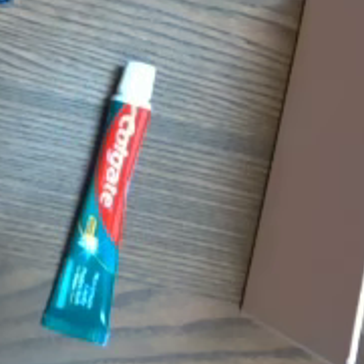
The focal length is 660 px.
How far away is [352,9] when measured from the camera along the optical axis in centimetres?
33.6

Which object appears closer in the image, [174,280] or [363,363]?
[363,363]

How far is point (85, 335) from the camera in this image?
338 mm

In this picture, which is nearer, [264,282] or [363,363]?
[363,363]

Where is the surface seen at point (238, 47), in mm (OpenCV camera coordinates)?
(30, -75, 371)

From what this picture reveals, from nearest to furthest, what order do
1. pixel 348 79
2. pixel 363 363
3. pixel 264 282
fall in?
pixel 363 363, pixel 348 79, pixel 264 282

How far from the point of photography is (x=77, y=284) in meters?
0.334

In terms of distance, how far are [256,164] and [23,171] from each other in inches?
5.11

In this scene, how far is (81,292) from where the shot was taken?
0.335 metres

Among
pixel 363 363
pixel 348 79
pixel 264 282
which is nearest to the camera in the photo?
pixel 363 363

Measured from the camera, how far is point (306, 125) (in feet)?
1.155

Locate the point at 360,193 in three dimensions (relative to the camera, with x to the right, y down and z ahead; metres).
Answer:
(0.074, 0.004, 0.297)

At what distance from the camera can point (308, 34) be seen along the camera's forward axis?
0.370 meters

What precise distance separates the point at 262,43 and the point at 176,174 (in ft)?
0.292

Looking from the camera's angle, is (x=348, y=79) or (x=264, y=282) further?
(x=264, y=282)

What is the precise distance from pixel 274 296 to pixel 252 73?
0.397 feet

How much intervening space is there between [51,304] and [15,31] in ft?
0.471

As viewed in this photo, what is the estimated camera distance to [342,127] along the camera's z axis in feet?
1.056

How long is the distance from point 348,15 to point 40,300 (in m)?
0.212

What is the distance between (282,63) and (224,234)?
0.101m

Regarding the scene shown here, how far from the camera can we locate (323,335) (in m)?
0.300

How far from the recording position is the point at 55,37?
33.6 centimetres

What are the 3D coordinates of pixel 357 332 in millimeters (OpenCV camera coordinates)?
(67, 59, 282)
